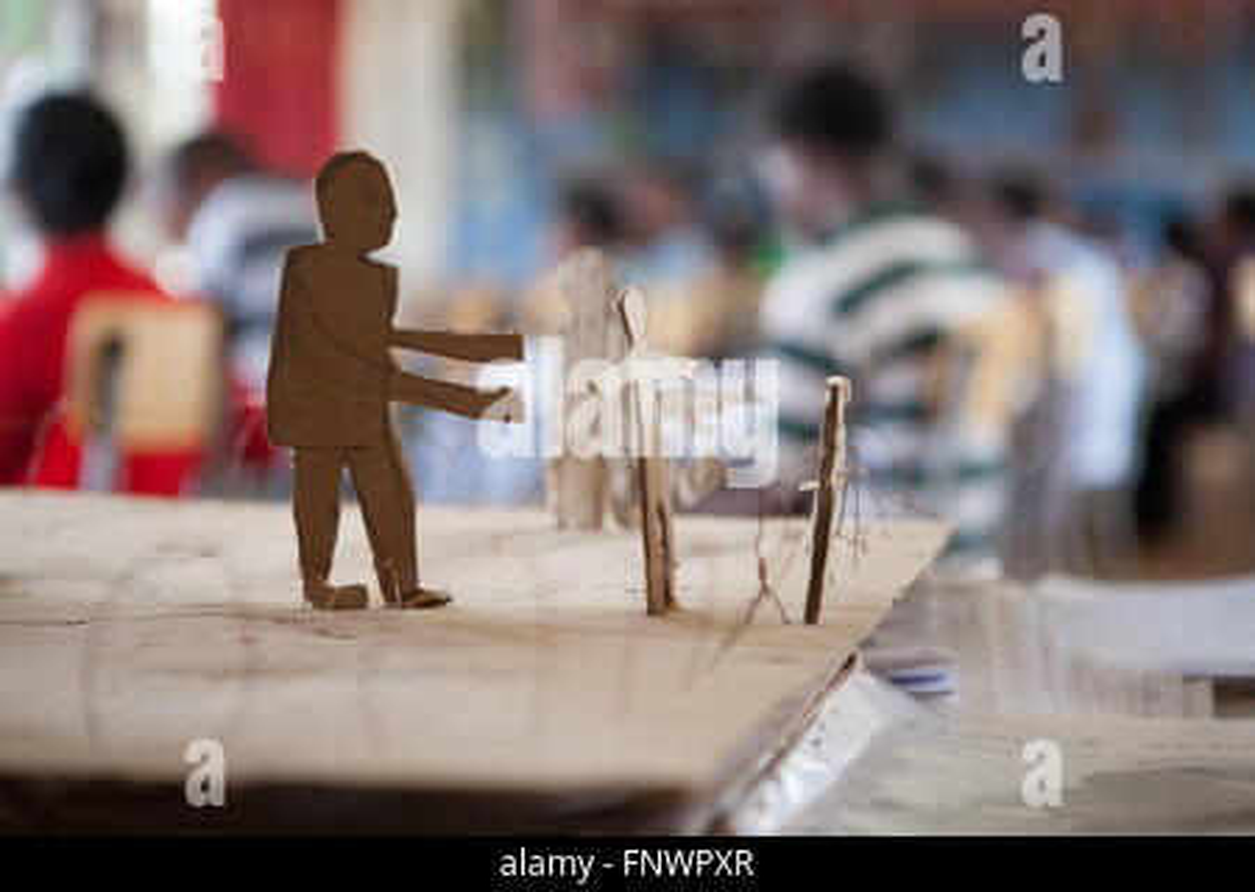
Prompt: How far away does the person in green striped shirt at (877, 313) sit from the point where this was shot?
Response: about 444 cm

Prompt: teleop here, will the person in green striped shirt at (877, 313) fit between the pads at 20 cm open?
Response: no

